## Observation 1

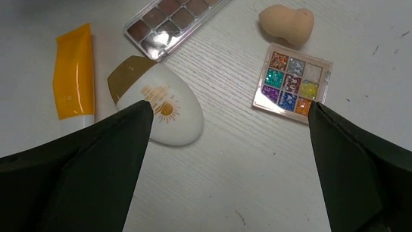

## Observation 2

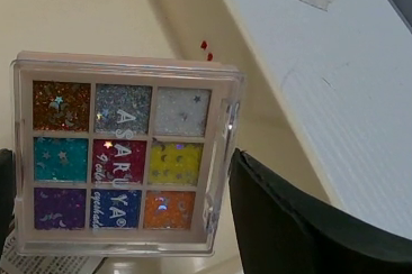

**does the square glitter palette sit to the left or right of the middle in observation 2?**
left

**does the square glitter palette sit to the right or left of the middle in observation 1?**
right

